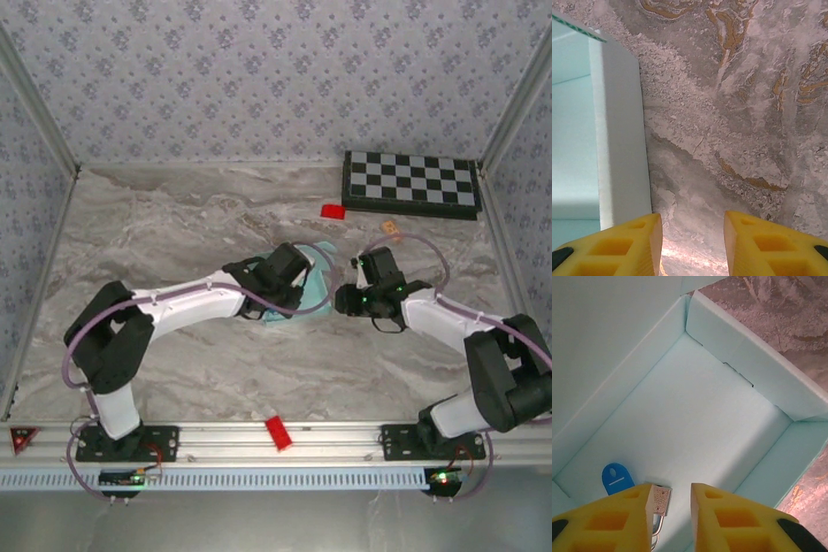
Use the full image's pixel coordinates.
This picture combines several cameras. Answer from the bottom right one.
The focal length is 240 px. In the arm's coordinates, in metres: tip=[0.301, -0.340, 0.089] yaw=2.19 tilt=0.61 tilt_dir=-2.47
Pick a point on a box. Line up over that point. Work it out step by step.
Box: pixel (713, 409)
Spot straight below the gripper: (675, 476)
Offset right in the image ~ 0.028 m
Offset up in the image ~ 0.045 m
Image right, in the arm's axes = (cos(yaw), sin(yaw)) = (cos(2.19), sin(2.19)) = (-0.580, 0.814)
Image up, in the arm's axes = (-sin(yaw), cos(yaw)) = (-0.814, -0.580)
Move = offset right * image right + offset up * image up = 0.028 * (-0.580, 0.814) + 0.045 * (-0.814, -0.580) = (-0.053, -0.003) m
Goal = tip + move = (0.301, -0.340) + (-0.053, -0.003) = (0.248, -0.343) m
Length of the move = sqrt((-0.053)**2 + (-0.003)**2) = 0.053 m
Lined up before moving (within 0.02 m)? 0.053 >= 0.02, so no
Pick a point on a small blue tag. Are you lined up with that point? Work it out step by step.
Small blue tag: pixel (616, 478)
Spot straight below the gripper: (675, 476)
Offset right in the image ~ -0.039 m
Offset up in the image ~ -0.001 m
Image right, in the arm's axes = (cos(yaw), sin(yaw)) = (cos(2.19), sin(2.19)) = (-0.580, 0.814)
Image up, in the arm's axes = (-sin(yaw), cos(yaw)) = (-0.814, -0.580)
Move = offset right * image right + offset up * image up = -0.039 * (-0.580, 0.814) + (-0.001) * (-0.814, -0.580) = (0.023, -0.031) m
Goal = tip + move = (0.301, -0.340) + (0.023, -0.031) = (0.324, -0.371) m
Length of the move = sqrt(0.023**2 + (-0.031)**2) = 0.039 m
Lined up (within 0.02 m)? 0.039 >= 0.02, so no
